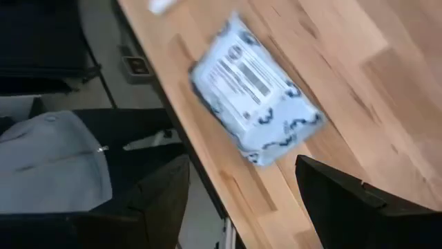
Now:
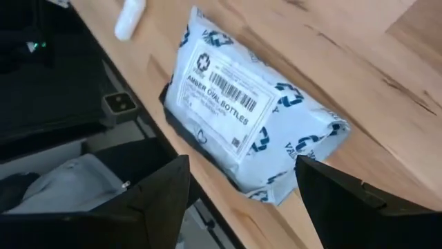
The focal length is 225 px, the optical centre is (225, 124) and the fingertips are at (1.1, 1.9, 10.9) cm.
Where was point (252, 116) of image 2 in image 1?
[265, 99]
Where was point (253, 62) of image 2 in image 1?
[273, 62]
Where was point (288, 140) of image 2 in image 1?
[286, 119]
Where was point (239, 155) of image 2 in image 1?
[247, 125]
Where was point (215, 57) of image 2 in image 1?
[246, 51]
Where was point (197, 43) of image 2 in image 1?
[233, 37]
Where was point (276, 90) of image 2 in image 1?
[286, 85]
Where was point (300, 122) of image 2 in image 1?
[296, 109]
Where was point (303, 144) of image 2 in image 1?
[295, 124]
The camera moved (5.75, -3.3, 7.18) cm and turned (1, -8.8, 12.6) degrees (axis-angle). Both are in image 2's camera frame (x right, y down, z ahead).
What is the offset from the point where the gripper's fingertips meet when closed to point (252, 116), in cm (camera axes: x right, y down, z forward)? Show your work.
In image 1: (265, 99)
Lens distortion: small
With the camera's turn undone = (265, 99) rotated by (-1, 8.8, -12.6) degrees = (295, 90)
Disparity in x = 295 - 252 = 43 px
Pixels from centre = 295 - 225 = 70 px
Depth = (focal length * move right - pixels from centre * move ahead) / disparity = (225 * 5.75 - 70 * 7.18) / 43 = (1293.75 - 502.6) / 43 = 791.15 / 43 = 18.4 cm
Right of the camera = (x - centre x) * depth / focal length = (252 - 225) * 18.4 / 225 = 2.2 cm
Down from the camera = (y - centre y) * depth / focal length = (116 - 124) * 18.4 / 225 = -0.7 cm
Offset = (right, down, depth) - fingertips = (2.2, -0.7, 18.4) - (1.1, 1.9, 10.9) = (1.1, -2.6, 7.5) cm
Would the fingertips close on that exact spot? no
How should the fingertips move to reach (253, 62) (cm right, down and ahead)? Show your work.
In image 1: (273, 62)
Lens distortion: small
With the camera's turn undone = (273, 62) rotated by (-1, 8.8, -12.6) degrees = (295, 51)
Disparity in x = 295 - 253 = 42 px
Pixels from centre = 295 - 225 = 70 px
Depth = (focal length * move right - pixels from centre * move ahead) / disparity = (225 * 5.75 - 70 * 7.18) / 42 = (1293.75 - 502.6) / 42 = 791.15 / 42 = 18.8 cm
Right of the camera = (x - centre x) * depth / focal length = (253 - 225) * 18.8 / 225 = 2.3 cm
Down from the camera = (y - centre y) * depth / focal length = (62 - 124) * 18.8 / 225 = -5.2 cm
Offset = (right, down, depth) - fingertips = (2.3, -5.2, 18.8) - (1.1, 1.9, 10.9) = (1.2, -7.1, 7.9) cm
Would the fingertips close on that exact spot? no
